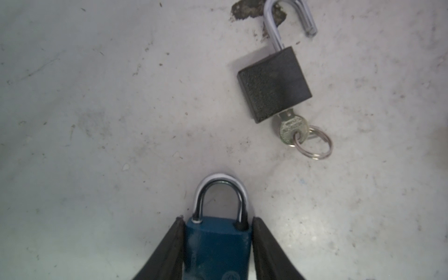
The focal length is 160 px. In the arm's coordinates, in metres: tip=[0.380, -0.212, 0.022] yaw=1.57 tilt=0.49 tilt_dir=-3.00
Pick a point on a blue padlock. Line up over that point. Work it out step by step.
Blue padlock: at (218, 244)
Where the gripper would land: (218, 229)
Error right in the picture ≈ 0.000 m
Error up in the picture ≈ -0.001 m
Picture right, in the arm's axes = (cos(yaw), sin(yaw)) = (cos(1.57), sin(1.57)) = (0.001, 1.000)
Picture up, in the arm's axes = (-sin(yaw), cos(yaw)) = (-1.000, 0.001)
Move = error right × picture right + error up × picture up = 0.000 × (0.001, 1.000) + (-0.001) × (-1.000, 0.001) = (0.001, 0.000) m
New position = tip + move = (0.380, -0.212) + (0.001, 0.000) = (0.381, -0.212) m
Length of the move = √(0.001² + 0.000²) = 0.001 m
Lined up to begin with (within 0.02 m)? 0.001 < 0.02, so yes
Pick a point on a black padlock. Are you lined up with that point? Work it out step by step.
Black padlock: at (273, 84)
Where the gripper would land: (218, 229)
Error right in the picture ≈ 0.030 m
Error up in the picture ≈ 0.077 m
Picture right, in the arm's axes = (cos(yaw), sin(yaw)) = (cos(1.57), sin(1.57)) = (0.001, 1.000)
Picture up, in the arm's axes = (-sin(yaw), cos(yaw)) = (-1.000, 0.001)
Move = error right × picture right + error up × picture up = 0.030 × (0.001, 1.000) + 0.077 × (-1.000, 0.001) = (-0.077, 0.030) m
New position = tip + move = (0.380, -0.212) + (-0.077, 0.030) = (0.303, -0.182) m
Length of the move = √((-0.077)² + 0.030²) = 0.083 m
Lined up (within 0.02 m)? 0.083 ≥ 0.02, so no
